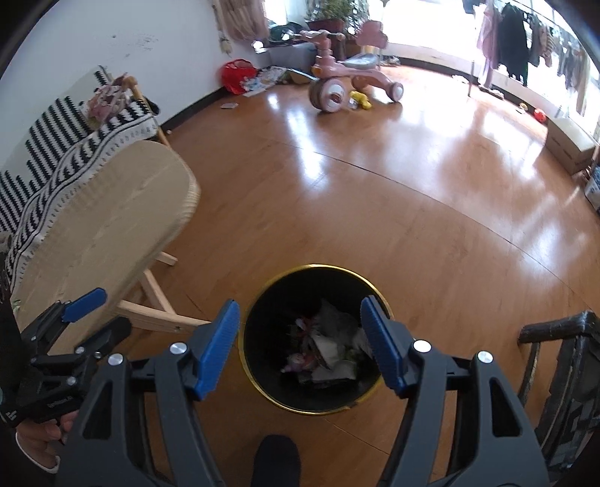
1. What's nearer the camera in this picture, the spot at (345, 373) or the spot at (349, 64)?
Looks like the spot at (345, 373).
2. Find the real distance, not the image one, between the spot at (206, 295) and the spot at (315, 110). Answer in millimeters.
Looks like 1223 mm.
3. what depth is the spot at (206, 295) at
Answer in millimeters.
It's roughly 674 mm from the lens.
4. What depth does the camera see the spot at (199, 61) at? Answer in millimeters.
1395 mm from the camera.
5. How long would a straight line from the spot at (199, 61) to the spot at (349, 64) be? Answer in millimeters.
Straight line: 1370 mm.
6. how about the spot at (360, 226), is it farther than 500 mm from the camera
yep
